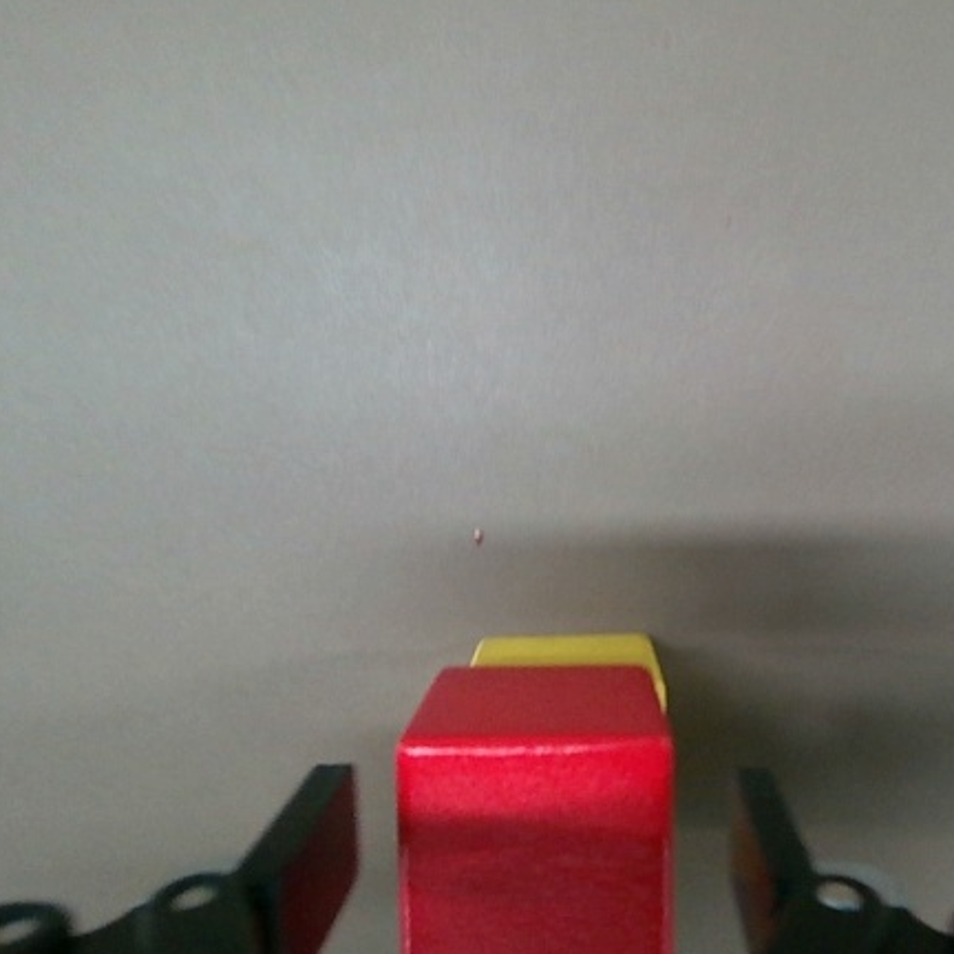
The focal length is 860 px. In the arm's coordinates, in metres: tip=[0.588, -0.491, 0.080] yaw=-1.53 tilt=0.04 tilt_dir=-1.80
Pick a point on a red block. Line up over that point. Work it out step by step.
Red block: pixel (533, 769)
Where the gripper would land: (542, 803)
Offset right in the image ≈ -0.001 m
Offset up in the image ≈ 0.014 m
Image right, in the arm's axes = (cos(yaw), sin(yaw)) = (cos(-1.53), sin(-1.53)) = (0.041, -0.999)
Image up, in the arm's axes = (-sin(yaw), cos(yaw)) = (0.999, 0.041)
Move = offset right × image right + offset up × image up = -0.001 × (0.041, -0.999) + 0.014 × (0.999, 0.041) = (0.014, 0.002) m
Goal = tip + move = (0.588, -0.491) + (0.014, 0.002) = (0.602, -0.489) m
Distance to move = √(0.014² + 0.002²) = 0.014 m
Lined up before the move (within 0.02 m)? 0.014 < 0.02, so yes
